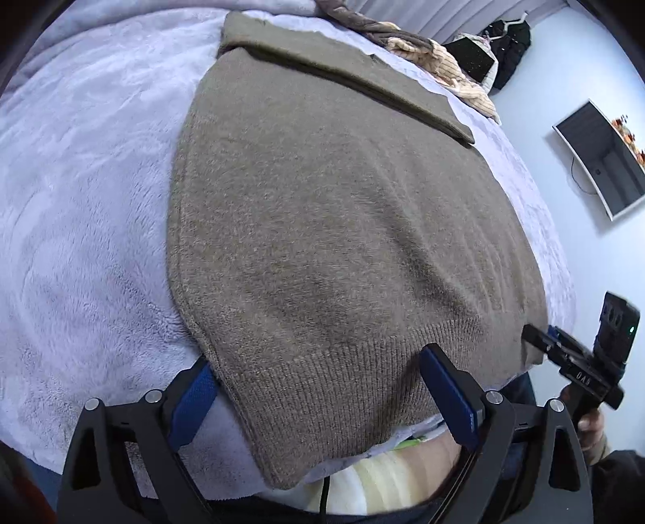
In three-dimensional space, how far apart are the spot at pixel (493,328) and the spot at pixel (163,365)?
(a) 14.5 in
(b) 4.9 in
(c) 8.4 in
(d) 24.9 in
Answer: (c) 8.4 in
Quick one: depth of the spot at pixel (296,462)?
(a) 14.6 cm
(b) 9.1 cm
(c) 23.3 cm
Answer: (b) 9.1 cm
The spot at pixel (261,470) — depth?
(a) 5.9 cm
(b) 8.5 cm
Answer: (b) 8.5 cm
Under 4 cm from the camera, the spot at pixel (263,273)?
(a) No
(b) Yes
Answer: (a) No
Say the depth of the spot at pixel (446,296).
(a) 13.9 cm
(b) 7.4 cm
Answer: (a) 13.9 cm
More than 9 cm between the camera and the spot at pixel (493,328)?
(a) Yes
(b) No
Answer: (a) Yes
